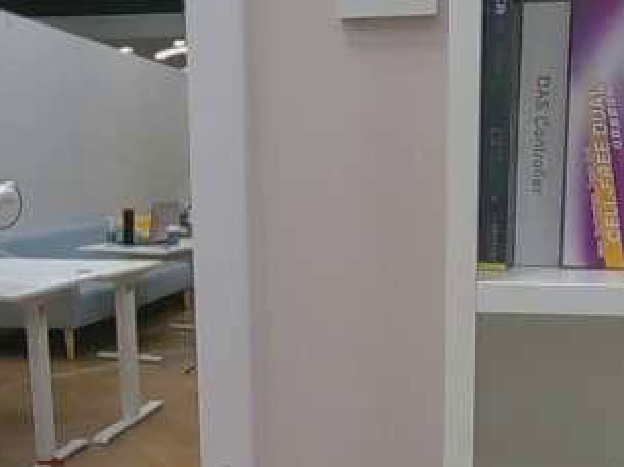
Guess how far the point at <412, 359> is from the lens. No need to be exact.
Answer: approx. 71 centimeters
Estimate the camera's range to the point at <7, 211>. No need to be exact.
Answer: approx. 288 centimeters
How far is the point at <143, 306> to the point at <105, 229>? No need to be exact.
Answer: approx. 92 centimeters
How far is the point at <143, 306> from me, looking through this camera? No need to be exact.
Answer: approx. 615 centimeters
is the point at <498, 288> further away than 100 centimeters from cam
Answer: nope
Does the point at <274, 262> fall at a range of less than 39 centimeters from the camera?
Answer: nope
